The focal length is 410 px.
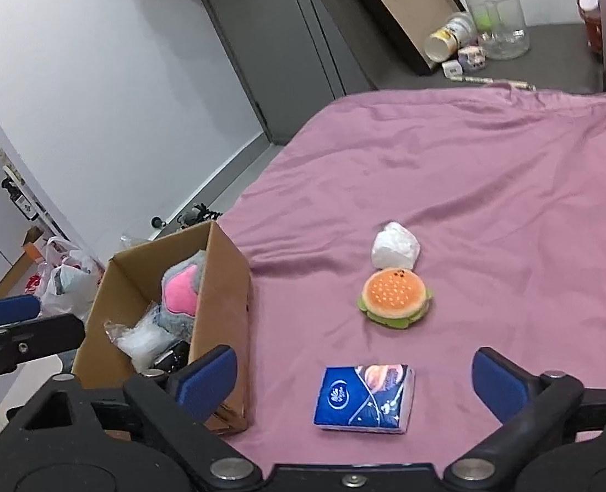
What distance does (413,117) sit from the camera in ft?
1.92

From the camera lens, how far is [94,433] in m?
0.06

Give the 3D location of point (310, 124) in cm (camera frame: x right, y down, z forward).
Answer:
(1.0, -21.8, 71.8)

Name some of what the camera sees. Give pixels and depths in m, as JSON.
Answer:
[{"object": "blue tissue pack", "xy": [365, 398], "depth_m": 0.296}, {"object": "bed", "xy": [562, 220], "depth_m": 0.349}]

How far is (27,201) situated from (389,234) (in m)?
1.56

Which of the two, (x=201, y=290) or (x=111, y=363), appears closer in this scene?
(x=201, y=290)

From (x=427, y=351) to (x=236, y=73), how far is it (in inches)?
64.77

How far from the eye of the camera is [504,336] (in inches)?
11.43

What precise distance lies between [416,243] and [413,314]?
89 mm

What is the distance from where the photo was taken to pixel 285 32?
1377 millimetres

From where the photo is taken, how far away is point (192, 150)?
1609 millimetres

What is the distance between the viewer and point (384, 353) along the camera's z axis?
342mm

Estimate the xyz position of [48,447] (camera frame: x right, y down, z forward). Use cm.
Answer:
(-4.6, 3.4, 5.6)

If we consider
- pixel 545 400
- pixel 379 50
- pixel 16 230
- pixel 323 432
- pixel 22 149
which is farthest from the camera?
pixel 16 230

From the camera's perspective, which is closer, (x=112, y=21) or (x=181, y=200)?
(x=112, y=21)

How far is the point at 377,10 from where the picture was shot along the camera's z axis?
75.4 cm

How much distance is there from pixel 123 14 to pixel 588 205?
154.0 cm

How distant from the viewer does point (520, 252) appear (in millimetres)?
347
